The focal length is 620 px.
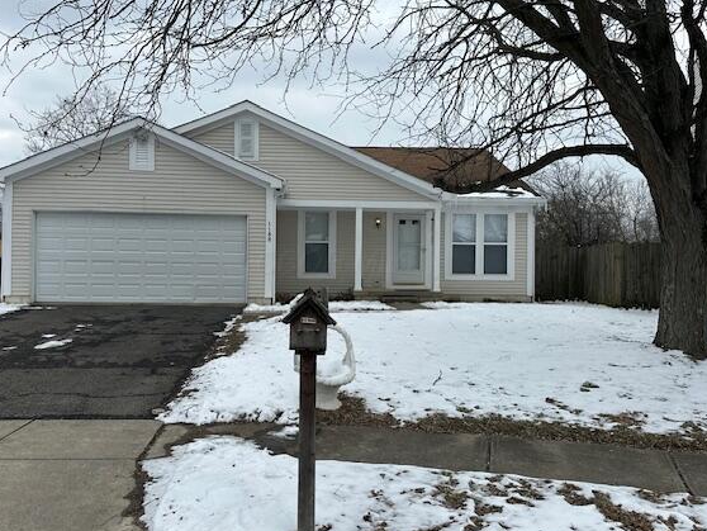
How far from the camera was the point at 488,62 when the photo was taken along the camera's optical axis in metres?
9.06

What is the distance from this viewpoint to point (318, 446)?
16.7 feet

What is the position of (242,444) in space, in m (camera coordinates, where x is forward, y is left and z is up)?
(5.07, 0.91, -1.47)

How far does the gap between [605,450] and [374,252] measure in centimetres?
1293

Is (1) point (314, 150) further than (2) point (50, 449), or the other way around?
(1) point (314, 150)

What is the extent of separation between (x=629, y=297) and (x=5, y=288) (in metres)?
15.4

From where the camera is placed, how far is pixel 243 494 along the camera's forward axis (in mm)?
3955

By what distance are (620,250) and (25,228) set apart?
14.9m

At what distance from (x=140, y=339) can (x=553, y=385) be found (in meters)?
6.52

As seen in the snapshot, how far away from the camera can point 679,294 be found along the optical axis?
795cm

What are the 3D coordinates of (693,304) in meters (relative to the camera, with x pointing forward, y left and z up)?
(7.87, -4.25, -0.49)

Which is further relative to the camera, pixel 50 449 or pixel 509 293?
pixel 509 293

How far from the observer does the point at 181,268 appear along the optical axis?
14.9 meters

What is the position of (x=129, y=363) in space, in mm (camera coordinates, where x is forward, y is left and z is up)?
(8231, 2999, -1308)

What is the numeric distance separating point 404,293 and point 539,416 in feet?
36.2

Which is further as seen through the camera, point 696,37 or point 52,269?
point 52,269

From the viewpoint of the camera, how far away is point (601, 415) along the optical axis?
19.6 feet

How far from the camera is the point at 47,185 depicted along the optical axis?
1455 centimetres

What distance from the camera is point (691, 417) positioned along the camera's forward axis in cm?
593

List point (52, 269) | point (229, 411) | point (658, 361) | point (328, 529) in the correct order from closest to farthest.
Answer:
point (328, 529), point (229, 411), point (658, 361), point (52, 269)

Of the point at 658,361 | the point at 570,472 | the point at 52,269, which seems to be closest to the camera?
the point at 570,472

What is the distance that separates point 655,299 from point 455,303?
4949 millimetres

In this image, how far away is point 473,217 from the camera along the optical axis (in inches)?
709
